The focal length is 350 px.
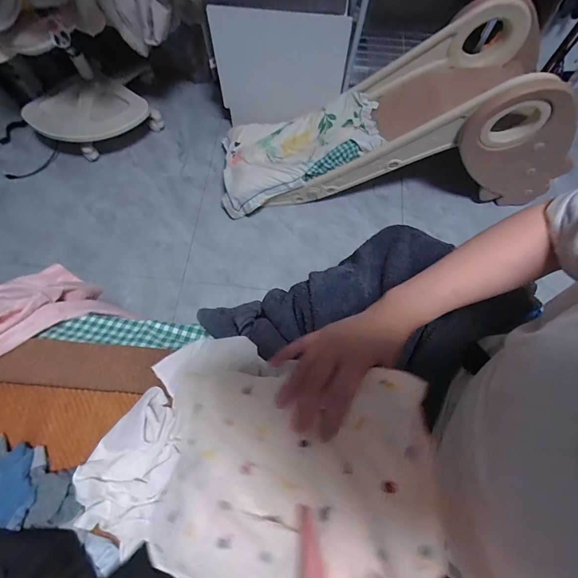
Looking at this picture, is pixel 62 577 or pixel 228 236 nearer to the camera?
pixel 62 577

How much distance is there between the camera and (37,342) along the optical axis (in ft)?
1.96

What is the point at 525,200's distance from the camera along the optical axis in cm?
131.5

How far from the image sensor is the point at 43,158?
142.0 centimetres

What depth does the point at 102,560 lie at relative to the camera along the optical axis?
19.46 inches

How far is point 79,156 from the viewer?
141.9 cm

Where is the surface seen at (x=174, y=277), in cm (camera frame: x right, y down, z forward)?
(-41.1, -4.1, 124.5)

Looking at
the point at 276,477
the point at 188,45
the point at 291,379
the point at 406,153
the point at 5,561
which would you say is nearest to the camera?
the point at 276,477

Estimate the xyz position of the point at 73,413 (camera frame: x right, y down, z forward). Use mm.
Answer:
(-352, 202, 565)

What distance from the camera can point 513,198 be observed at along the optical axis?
1.30 m

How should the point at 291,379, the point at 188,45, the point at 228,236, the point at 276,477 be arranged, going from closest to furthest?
the point at 276,477
the point at 291,379
the point at 228,236
the point at 188,45

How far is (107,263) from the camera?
4.125 ft

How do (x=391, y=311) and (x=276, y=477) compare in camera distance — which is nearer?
(x=276, y=477)

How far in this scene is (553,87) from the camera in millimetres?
900

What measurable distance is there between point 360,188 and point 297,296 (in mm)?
826

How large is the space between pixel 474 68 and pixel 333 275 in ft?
3.47

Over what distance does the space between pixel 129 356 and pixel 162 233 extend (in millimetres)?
795

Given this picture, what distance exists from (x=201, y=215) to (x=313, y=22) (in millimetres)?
724

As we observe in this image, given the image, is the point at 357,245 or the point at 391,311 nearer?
the point at 391,311

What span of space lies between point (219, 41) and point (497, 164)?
102.9cm

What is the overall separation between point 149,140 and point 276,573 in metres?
1.54

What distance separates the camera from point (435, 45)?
110.3 cm

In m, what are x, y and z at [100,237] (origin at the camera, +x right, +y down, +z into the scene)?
(-0.699, -0.189, 1.287)
